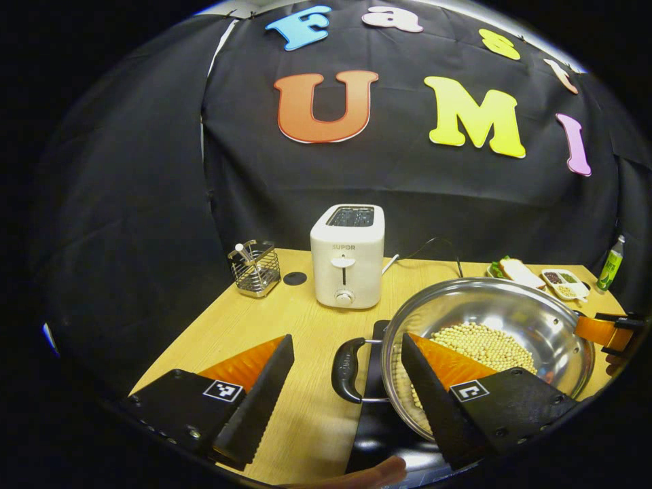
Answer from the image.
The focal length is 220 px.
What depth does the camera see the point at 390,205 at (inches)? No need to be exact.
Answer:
22
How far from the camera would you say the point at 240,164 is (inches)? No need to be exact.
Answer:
23
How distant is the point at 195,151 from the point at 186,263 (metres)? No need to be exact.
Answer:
0.38
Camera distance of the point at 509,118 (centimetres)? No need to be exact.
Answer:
38
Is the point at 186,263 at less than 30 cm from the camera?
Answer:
nope
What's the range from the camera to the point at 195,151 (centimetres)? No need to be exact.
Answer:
52
